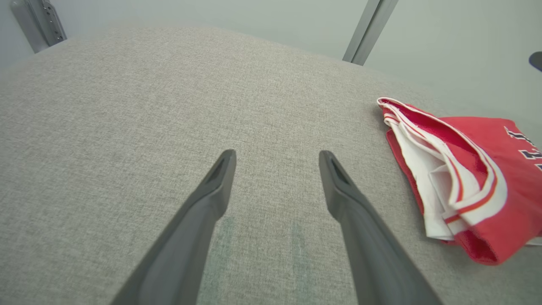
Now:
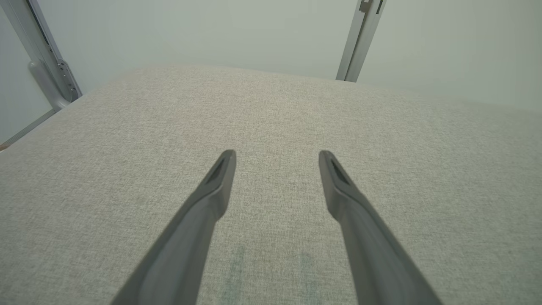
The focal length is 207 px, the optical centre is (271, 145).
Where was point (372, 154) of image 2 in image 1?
[376, 140]
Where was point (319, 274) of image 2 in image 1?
[309, 257]
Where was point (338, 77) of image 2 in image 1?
[345, 57]
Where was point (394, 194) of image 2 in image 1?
[394, 183]
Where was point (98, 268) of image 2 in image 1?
[59, 227]
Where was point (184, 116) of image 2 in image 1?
[177, 73]
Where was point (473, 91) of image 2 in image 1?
[475, 95]
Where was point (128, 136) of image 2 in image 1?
[111, 86]
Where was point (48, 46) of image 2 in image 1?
out of view
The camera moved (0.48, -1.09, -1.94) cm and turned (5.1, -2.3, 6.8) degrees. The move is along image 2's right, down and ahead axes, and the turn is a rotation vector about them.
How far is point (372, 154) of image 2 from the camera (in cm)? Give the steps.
Same point in image 1: (376, 140)
Lens distortion: small
With the camera's turn undone = (376, 140) rotated by (-5.1, 2.3, -6.8) degrees = (386, 145)
Disparity in x = 386 − 372 = 14 px
Pixels from centre = 386 − 271 = 115 px
Depth = (focal length × move right − pixels from centre × move ahead) ÷ disparity = (207 × 0.48 − 115 × (-1.94)) ÷ 14 = (99.36 − (-223.1)) ÷ 14 = 322.46 ÷ 14 = 23.0 cm
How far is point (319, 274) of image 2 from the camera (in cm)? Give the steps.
Same point in image 1: (309, 257)
Lens distortion: small
With the camera's turn undone = (309, 257) rotated by (-5.1, 2.3, -6.8) degrees = (335, 277)
Disparity in x = 335 − 319 = 16 px
Pixels from centre = 335 − 271 = 64 px
Depth = (focal length × move right − pixels from centre × move ahead) ÷ disparity = (207 × 0.48 − 64 × (-1.94)) ÷ 16 = (99.36 − (-124.16)) ÷ 16 = 223.52 ÷ 16 = 14.0 cm
